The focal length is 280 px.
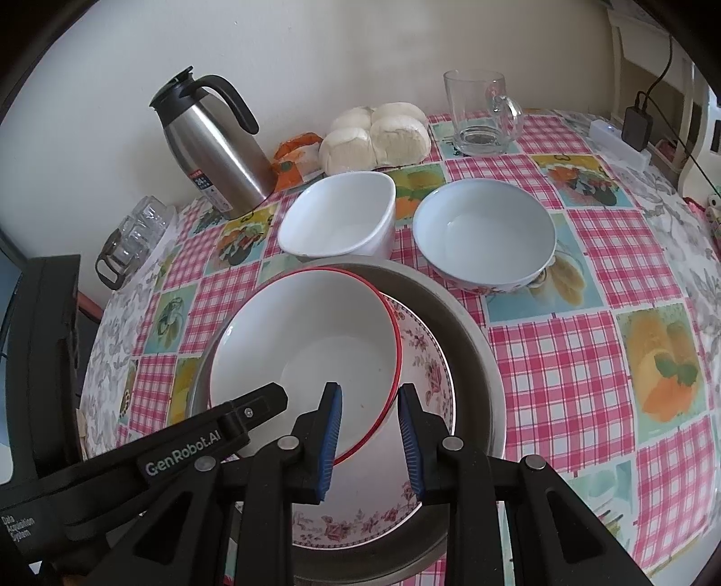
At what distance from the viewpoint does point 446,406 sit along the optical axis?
14.1cm

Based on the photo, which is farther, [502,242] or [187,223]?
[187,223]

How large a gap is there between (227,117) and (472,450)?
476 mm

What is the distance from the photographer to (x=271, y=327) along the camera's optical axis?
18.0 centimetres

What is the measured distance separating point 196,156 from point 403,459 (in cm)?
45.7

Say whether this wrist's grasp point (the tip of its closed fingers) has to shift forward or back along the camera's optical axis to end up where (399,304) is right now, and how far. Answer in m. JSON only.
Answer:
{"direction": "forward", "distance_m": 0.046}

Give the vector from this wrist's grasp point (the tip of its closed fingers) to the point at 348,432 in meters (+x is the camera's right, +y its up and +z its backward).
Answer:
(-0.012, -0.034, -0.029)

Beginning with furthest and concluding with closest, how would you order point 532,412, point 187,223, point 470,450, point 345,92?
point 187,223 > point 345,92 > point 532,412 > point 470,450

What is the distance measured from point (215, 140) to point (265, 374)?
36.0 cm

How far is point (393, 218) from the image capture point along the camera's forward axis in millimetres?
228

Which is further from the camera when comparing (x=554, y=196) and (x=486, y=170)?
(x=486, y=170)

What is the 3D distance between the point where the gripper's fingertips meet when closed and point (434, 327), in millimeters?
61

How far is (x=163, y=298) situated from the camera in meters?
0.391

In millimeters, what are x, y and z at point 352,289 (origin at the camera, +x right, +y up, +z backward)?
(-7, 16, -158)

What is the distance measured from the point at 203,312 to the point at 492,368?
1.152ft

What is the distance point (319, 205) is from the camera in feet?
0.903

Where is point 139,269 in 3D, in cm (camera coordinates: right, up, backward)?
(-53.9, 11.4, -49.0)

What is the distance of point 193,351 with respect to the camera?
0.304m

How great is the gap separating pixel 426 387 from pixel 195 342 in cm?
29.9

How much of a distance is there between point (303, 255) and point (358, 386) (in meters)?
0.116

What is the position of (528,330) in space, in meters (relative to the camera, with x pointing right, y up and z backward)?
(0.131, -0.010, -0.195)

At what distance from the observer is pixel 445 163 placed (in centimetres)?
31.8

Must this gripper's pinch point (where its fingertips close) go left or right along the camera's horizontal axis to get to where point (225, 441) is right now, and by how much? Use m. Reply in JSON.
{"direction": "left", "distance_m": 0.057}

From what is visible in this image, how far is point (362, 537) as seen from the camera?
0.116m

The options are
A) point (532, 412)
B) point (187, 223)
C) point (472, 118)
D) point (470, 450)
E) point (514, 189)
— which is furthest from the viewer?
point (187, 223)

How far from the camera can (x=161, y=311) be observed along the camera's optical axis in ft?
1.241

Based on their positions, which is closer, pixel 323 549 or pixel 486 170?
pixel 323 549
